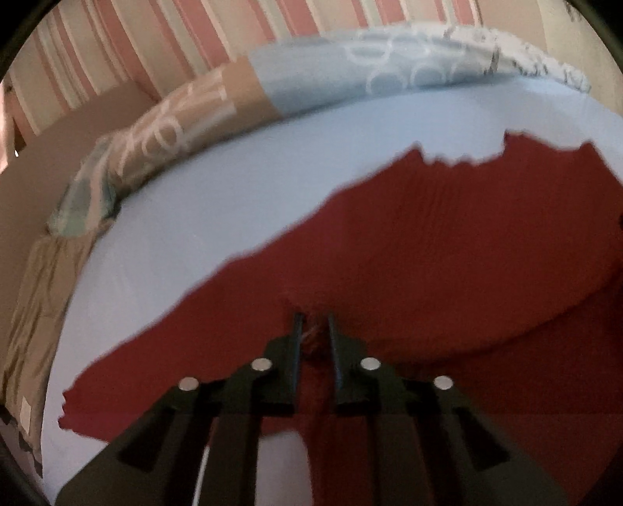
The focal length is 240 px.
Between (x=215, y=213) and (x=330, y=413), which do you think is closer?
(x=330, y=413)

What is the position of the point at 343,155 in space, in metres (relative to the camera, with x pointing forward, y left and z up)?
(0.281, -0.040, 0.127)

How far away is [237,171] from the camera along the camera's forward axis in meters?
0.356

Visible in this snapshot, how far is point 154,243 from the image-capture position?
1.024 feet

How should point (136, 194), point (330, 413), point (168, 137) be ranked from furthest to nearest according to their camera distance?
point (136, 194)
point (168, 137)
point (330, 413)

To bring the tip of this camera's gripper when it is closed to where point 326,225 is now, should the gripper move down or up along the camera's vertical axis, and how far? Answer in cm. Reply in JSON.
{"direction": "up", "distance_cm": 6.0}

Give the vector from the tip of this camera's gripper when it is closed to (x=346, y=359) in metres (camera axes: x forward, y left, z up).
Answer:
(-0.043, -0.014, -0.005)

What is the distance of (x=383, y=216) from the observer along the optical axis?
18.3 centimetres

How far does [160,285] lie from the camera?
0.788 feet

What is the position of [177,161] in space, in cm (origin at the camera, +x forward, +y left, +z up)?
(54.7, 36.7, 25.8)

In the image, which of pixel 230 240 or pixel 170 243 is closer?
pixel 230 240

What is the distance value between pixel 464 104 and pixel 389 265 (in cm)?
37.7

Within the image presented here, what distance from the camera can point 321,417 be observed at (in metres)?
0.106

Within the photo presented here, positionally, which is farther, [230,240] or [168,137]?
[168,137]

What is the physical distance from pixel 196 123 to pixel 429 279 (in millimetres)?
556

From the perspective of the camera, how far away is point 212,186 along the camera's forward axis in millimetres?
357

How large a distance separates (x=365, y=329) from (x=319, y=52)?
0.533 meters

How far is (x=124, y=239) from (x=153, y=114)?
380 mm

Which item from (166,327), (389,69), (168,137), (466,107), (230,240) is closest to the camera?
(166,327)

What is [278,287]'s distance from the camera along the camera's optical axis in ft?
0.573

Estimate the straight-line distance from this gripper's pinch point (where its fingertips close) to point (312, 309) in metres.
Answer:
0.023

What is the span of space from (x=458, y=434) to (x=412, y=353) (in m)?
0.068

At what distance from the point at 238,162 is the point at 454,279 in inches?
14.83

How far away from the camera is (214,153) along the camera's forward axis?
0.475m

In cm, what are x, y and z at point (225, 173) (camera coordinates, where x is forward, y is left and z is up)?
(37.0, 14.6, 13.9)

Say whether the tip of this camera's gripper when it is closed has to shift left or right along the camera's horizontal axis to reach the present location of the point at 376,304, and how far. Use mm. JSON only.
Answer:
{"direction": "right", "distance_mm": 39}

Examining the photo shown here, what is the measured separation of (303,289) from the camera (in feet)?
0.544
